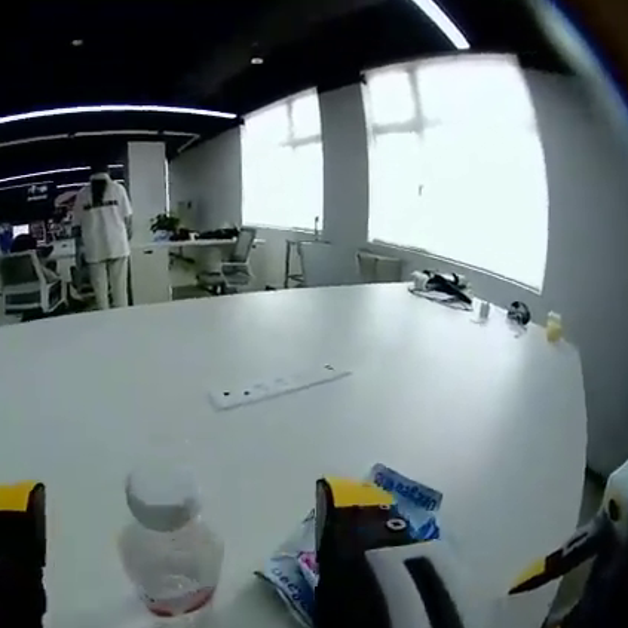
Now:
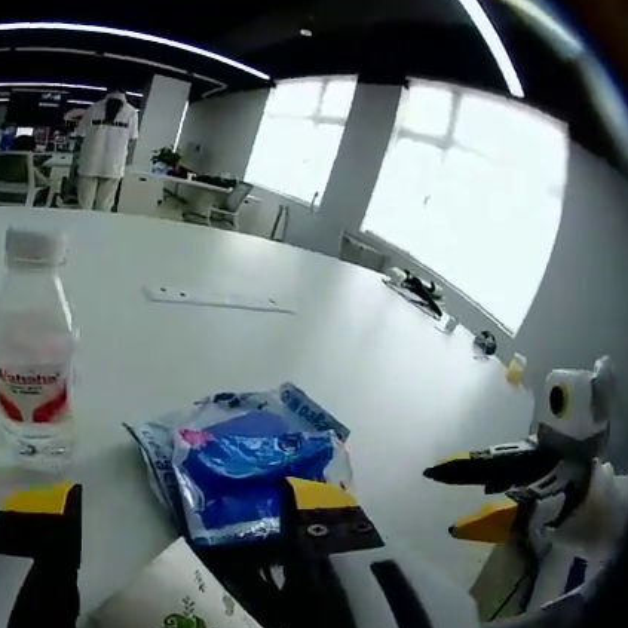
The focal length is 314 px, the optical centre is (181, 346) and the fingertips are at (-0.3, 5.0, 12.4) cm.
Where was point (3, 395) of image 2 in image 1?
[154, 607]
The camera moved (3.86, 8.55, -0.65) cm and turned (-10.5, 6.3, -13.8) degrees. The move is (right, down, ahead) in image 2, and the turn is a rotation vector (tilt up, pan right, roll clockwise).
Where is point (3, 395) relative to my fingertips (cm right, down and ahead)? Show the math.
Same point in image 1: (154, 607)
Lens distortion: too large to triangulate
Depth ≈ 15.8 cm
Right of the camera ≈ -10.2 cm
Down from the camera ≈ 2.8 cm
From the fingertips = (right, down, depth) - fingertips = (-10.2, 2.8, 15.8) - (-0.3, 5.0, 12.4) = (-9.9, -2.2, 3.4) cm
Would closing now pinch that exact spot? no
